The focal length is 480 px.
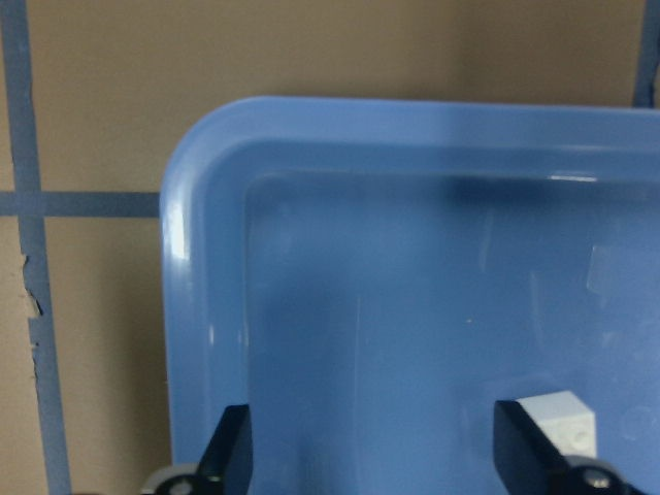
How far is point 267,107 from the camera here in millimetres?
152

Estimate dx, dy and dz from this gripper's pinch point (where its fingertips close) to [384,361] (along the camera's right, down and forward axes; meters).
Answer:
(0.009, -0.010, 0.043)

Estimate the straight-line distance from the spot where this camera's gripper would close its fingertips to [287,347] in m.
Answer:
0.053

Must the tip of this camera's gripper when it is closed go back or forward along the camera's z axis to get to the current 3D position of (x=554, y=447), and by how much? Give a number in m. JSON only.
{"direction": "back", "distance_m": 0.040}

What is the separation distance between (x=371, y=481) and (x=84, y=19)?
0.723 ft

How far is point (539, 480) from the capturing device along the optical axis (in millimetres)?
115

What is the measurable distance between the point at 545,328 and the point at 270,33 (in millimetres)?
163

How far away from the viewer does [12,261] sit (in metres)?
0.189

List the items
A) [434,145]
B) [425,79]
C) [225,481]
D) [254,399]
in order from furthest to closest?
[254,399] → [425,79] → [434,145] → [225,481]

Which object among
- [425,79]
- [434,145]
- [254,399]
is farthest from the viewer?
[254,399]

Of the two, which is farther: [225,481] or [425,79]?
[425,79]

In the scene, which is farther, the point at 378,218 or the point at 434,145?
the point at 378,218

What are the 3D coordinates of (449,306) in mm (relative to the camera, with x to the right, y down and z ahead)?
(49, 24, 200)

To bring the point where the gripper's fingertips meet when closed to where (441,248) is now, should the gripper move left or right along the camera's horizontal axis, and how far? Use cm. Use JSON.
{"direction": "right", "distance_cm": 3.2}

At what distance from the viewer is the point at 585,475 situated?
0.344 feet

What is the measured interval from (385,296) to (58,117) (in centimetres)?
14.4

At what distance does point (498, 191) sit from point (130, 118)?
5.73 inches

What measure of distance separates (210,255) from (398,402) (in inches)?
4.10

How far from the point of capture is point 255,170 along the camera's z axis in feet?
0.578

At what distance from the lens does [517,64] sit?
0.184 m

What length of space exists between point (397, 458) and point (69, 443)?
0.142m

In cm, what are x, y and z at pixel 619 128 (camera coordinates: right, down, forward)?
(9.5, -4.0, 15.9)

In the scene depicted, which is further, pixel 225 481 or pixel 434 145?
pixel 434 145

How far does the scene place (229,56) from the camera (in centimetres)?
17.8

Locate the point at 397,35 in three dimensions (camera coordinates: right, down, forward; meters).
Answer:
(0.024, -0.081, 0.180)

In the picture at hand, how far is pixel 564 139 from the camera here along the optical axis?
160 millimetres

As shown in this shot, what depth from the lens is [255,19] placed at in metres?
0.176
